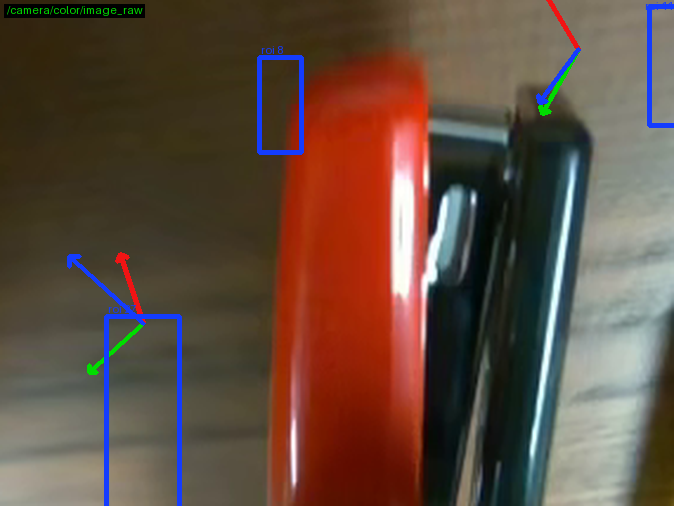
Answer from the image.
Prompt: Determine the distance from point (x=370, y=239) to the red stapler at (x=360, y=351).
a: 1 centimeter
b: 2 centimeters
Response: a

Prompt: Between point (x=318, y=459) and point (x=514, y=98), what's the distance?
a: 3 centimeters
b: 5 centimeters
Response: b

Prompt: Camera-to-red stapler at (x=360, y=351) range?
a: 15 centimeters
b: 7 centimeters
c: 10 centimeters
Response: b

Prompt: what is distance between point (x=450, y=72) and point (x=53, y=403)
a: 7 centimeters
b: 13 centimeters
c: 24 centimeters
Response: a

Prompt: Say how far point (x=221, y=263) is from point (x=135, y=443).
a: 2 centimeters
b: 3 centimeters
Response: b

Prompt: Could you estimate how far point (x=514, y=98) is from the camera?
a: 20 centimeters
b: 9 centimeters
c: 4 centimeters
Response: b

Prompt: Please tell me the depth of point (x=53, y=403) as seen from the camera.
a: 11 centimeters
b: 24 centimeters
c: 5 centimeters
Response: a

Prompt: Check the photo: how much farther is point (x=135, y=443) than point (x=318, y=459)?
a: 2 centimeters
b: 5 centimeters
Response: b

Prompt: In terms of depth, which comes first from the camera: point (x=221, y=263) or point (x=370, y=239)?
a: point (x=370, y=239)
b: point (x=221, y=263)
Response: a

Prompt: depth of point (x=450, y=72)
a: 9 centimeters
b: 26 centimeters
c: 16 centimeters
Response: a

